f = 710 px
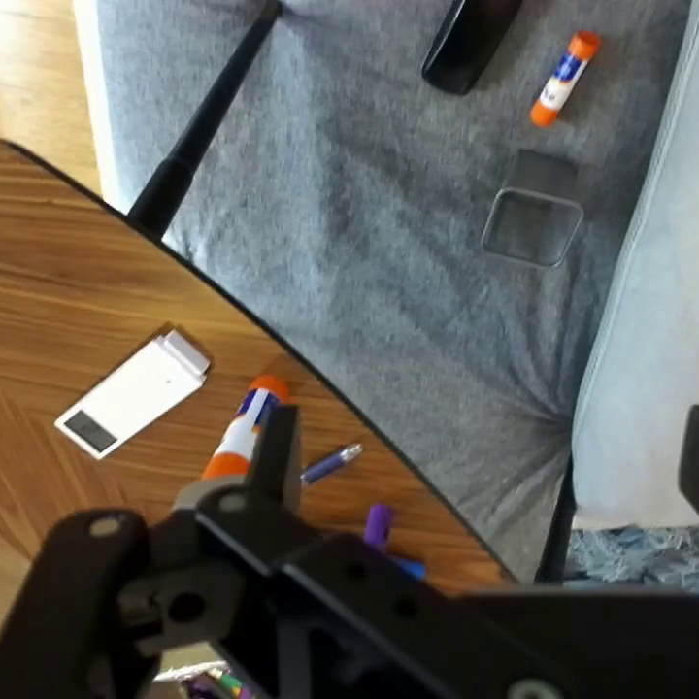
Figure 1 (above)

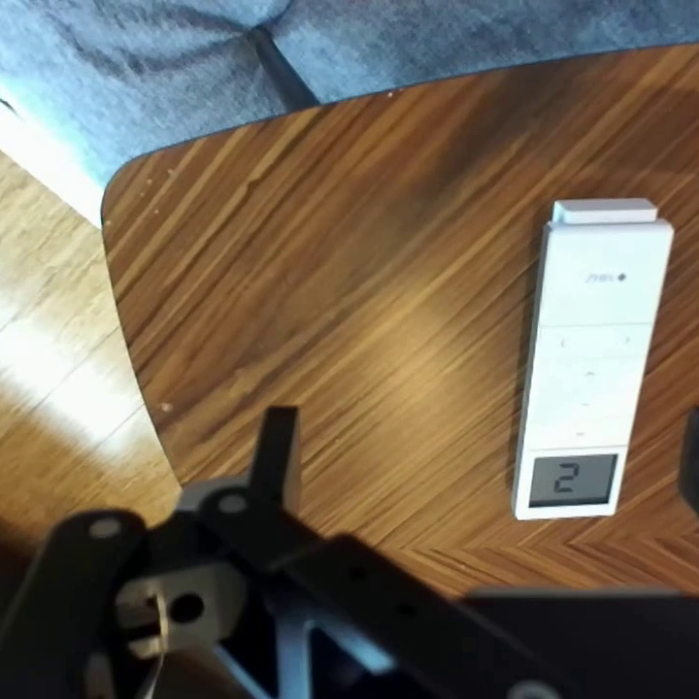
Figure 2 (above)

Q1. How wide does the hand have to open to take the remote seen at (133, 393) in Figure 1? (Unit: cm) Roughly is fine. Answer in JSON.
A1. {"estimate_cm": 4}

